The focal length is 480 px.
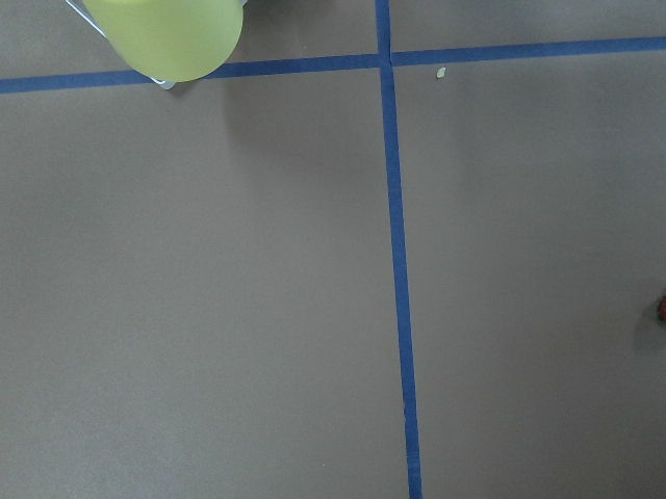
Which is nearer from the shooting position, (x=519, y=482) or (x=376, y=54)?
(x=376, y=54)

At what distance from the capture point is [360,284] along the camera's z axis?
358 millimetres

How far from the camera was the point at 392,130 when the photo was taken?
0.351 meters

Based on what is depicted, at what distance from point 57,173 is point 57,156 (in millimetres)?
12

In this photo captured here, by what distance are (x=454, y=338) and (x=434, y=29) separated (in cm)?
22.6

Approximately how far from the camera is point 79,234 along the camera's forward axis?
34.7cm

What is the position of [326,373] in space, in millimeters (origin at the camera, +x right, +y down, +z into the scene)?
(-5, 91, 361)

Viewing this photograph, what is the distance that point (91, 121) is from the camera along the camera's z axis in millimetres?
342

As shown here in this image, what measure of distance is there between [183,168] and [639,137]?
33.6cm

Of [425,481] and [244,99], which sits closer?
[244,99]

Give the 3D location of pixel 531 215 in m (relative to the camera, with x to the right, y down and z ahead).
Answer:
(0.147, -0.027, 0.359)

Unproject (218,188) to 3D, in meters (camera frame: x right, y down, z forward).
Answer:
(-0.083, -0.046, 0.348)

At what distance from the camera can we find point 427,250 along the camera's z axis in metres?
0.358

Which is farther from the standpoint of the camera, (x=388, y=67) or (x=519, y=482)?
(x=519, y=482)

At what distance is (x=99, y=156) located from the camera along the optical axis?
0.343 metres

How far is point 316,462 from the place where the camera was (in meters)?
0.366

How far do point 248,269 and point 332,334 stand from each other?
7.8cm

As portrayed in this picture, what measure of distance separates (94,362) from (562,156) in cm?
37.6

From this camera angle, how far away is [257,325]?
35.7 cm

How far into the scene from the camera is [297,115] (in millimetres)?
347

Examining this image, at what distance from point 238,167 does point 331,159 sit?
0.067 metres
